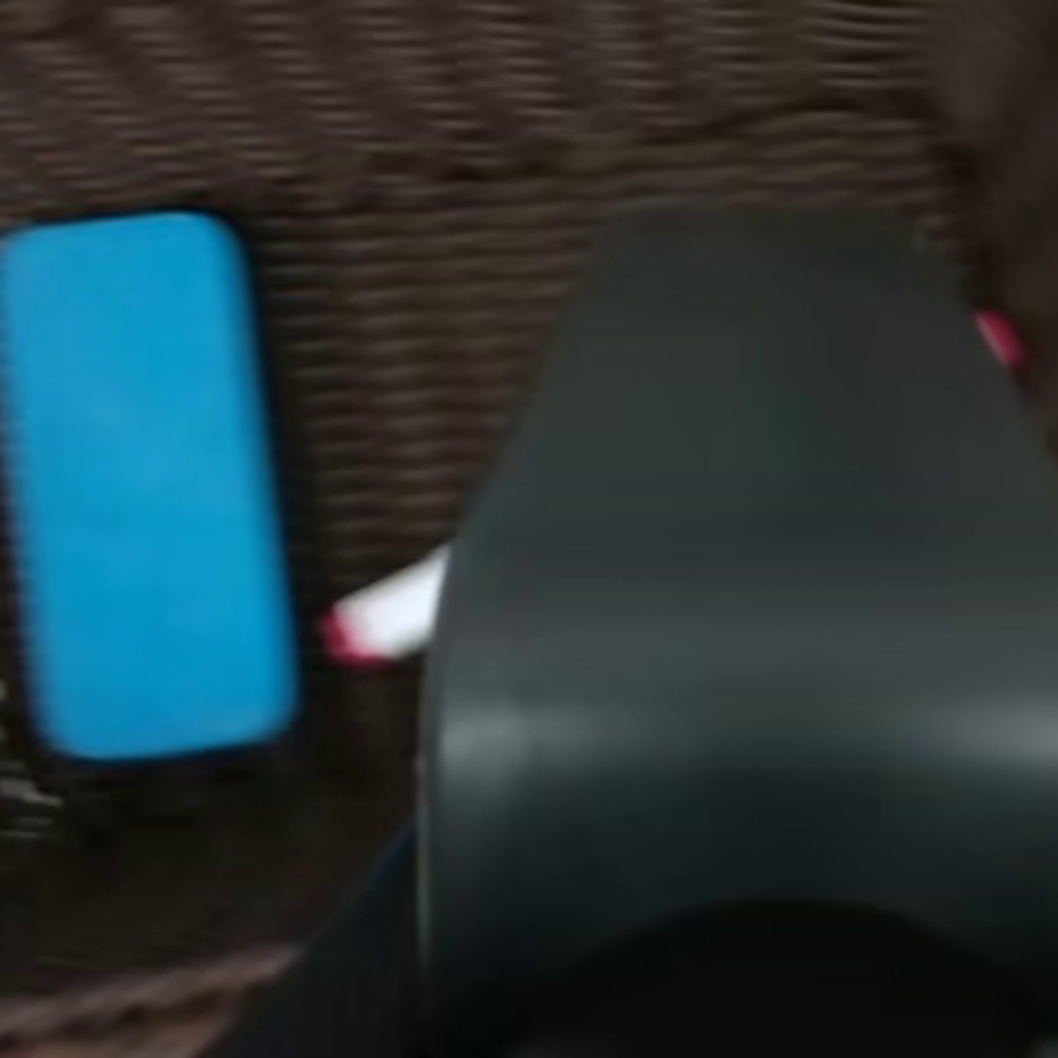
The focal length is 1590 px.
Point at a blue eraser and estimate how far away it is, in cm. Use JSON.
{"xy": [135, 481], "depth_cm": 33.4}
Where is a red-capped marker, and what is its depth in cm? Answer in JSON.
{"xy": [387, 610], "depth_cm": 32.9}
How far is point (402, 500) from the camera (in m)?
0.334
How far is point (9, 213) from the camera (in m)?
0.340
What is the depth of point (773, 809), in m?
0.081
